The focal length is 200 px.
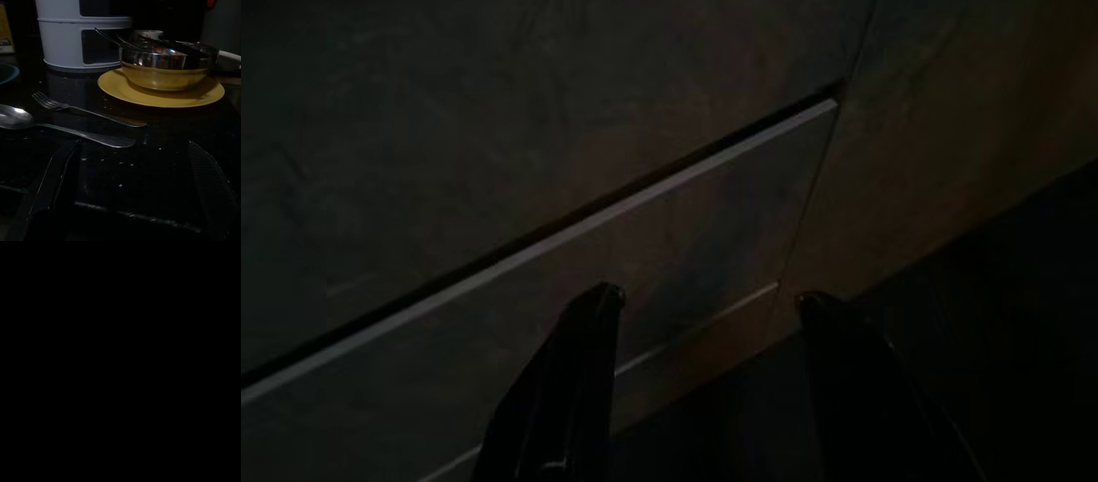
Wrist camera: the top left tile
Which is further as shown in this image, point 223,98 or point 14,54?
point 14,54

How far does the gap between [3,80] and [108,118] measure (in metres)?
0.241

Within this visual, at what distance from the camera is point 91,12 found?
45.2 cm

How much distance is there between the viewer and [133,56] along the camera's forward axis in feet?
1.092

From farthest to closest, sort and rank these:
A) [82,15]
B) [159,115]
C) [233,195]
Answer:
1. [82,15]
2. [159,115]
3. [233,195]

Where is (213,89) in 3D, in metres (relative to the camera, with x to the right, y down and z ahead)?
(0.161, -0.053, 0.350)

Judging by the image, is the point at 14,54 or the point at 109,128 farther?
the point at 14,54

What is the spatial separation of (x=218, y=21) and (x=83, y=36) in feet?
1.071

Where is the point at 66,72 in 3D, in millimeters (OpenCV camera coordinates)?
(-130, -117, 484)

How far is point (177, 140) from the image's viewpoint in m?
0.230

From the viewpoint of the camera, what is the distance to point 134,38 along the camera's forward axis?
556 millimetres

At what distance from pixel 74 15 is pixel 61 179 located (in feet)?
1.416

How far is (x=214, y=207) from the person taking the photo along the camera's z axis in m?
0.078

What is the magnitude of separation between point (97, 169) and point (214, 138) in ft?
0.460

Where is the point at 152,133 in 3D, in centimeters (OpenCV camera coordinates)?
(3.8, 1.5, 24.3)

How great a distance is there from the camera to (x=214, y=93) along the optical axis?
33.4 cm

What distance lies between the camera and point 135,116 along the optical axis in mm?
283

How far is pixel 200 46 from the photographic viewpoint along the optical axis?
0.369m

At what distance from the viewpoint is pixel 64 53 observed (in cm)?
46.6

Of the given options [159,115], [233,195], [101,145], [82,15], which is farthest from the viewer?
[82,15]

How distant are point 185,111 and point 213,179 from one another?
22.7 cm

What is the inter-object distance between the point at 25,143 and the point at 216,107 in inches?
10.82

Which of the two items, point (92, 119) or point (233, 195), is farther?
point (92, 119)
